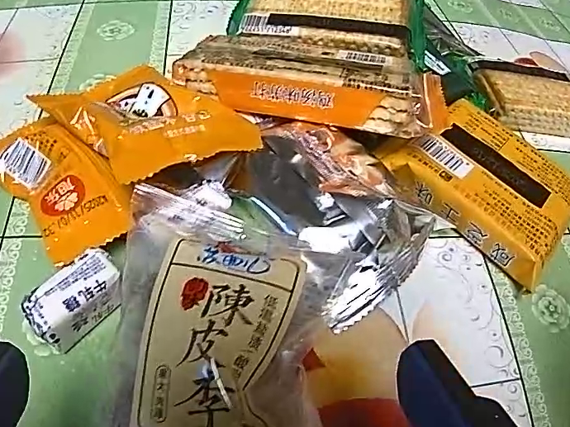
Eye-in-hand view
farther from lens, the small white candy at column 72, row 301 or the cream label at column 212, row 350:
small white candy
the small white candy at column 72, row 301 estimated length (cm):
4
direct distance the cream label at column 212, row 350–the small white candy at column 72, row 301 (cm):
5
